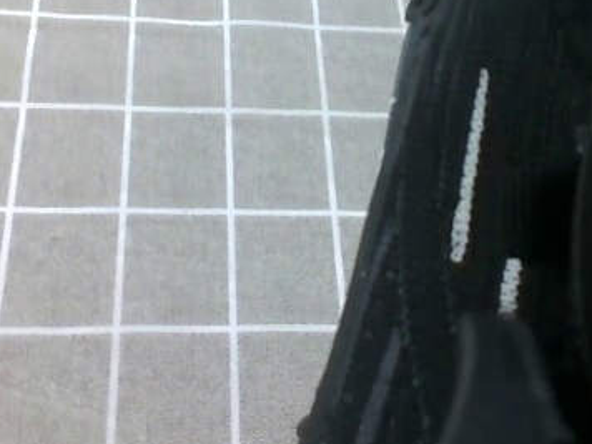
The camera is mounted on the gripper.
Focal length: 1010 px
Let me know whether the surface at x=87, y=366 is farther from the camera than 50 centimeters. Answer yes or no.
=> No.
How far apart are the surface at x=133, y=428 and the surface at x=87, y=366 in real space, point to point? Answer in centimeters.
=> 2.7 centimeters.
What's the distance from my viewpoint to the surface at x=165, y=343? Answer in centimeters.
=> 34.3 centimeters.
